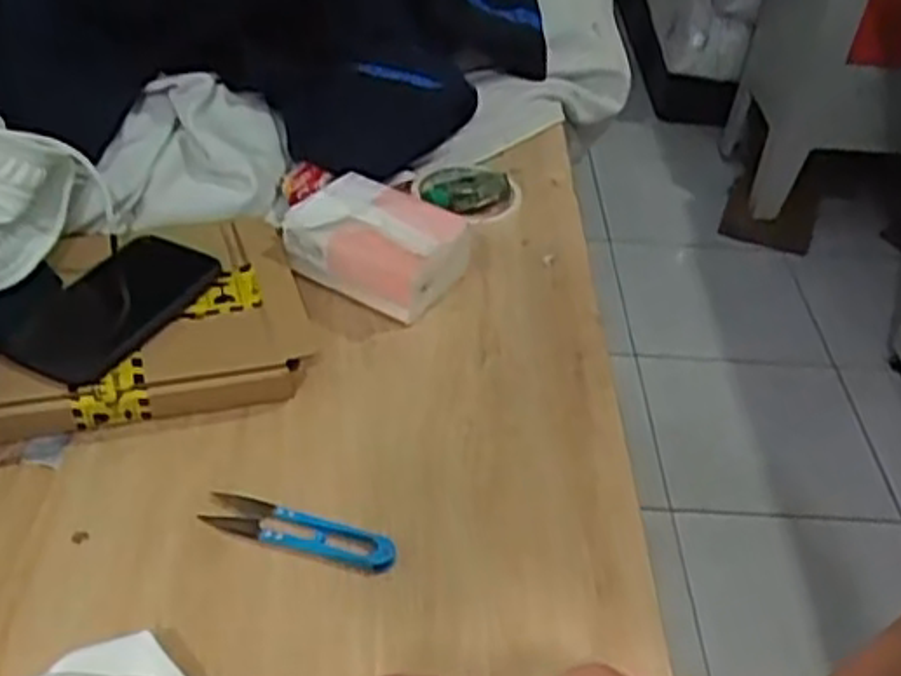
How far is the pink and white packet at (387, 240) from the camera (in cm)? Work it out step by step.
Endpoints: (289, 206), (452, 283)
Real size ~ 14.1 cm
Apparent size = sqrt((452 - 289)**2 + (283 - 206)**2) = 180 px
Focal length ~ 1010 px
Distance = focal length * real size / apparent size = 1010 * 14.1 / 180 = 79.1 cm
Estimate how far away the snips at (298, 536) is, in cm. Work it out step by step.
Endpoints: (201, 514), (390, 568)
Real size ~ 11.8 cm
Apparent size = sqrt((390 - 201)**2 + (568 - 514)**2) = 197 px
Distance = focal length * real size / apparent size = 1010 * 11.8 / 197 = 60.5 cm
